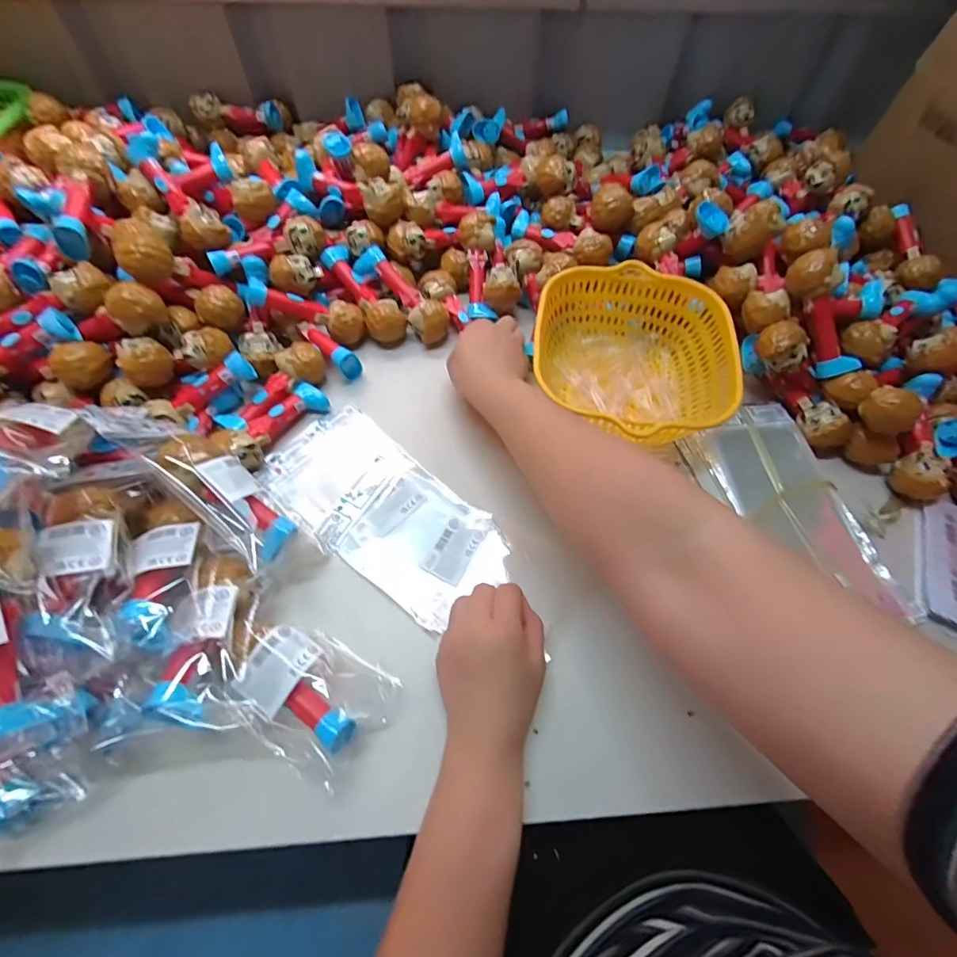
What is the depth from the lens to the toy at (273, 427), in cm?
44.9
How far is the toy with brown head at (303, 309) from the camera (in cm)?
49.4
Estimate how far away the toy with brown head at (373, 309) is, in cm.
52.6
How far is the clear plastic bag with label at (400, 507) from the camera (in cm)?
43.6
